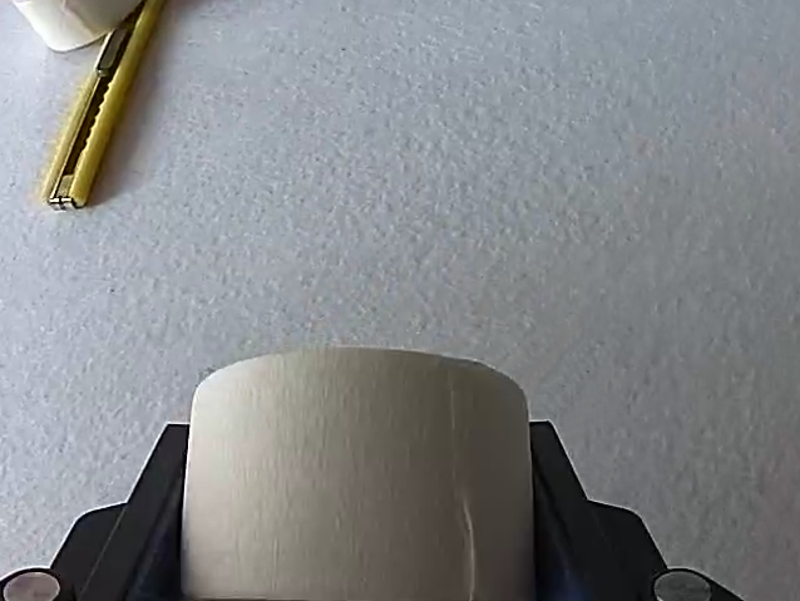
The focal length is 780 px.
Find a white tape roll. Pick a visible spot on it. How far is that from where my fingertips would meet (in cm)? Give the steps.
Where the fingertips would meet: pixel (366, 456), depth ≈ 12.9 cm
White tape roll: pixel (368, 481), depth ≈ 8.3 cm
Ahead = object depth − fingertip depth = 8.3 − 12.9 = -4.6 cm
Right of the fingertips ≈ 0.0 cm
Down from the fingertips ≈ -1.0 cm
Total distance = √(ahead² + right² + down²) = √((-4.6)² + 0.0² + (-1.0)²) = 4.7 cm
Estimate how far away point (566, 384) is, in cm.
18.0
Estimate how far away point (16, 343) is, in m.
0.22
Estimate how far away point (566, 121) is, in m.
0.22
